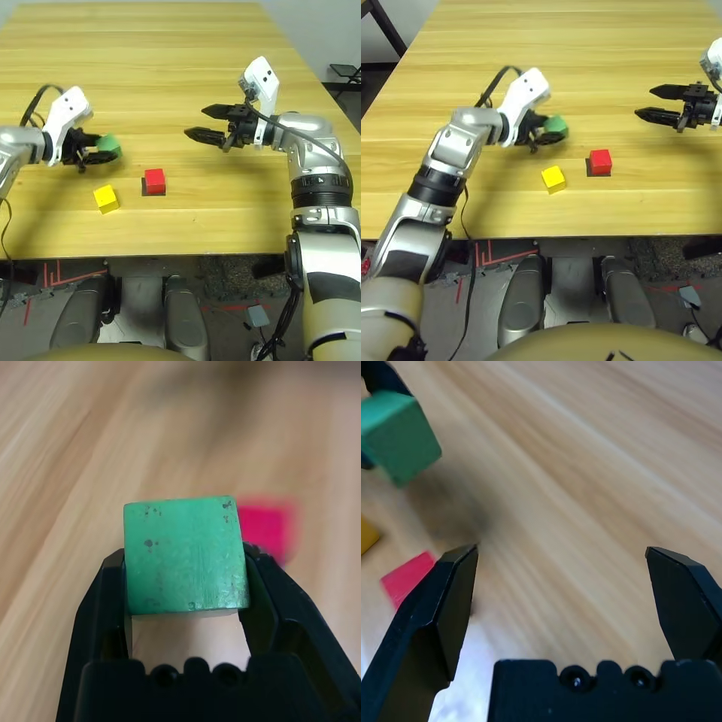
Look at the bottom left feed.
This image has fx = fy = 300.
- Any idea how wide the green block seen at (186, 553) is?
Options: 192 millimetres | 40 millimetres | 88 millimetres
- 40 millimetres
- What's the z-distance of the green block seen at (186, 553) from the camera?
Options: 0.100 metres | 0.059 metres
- 0.100 metres
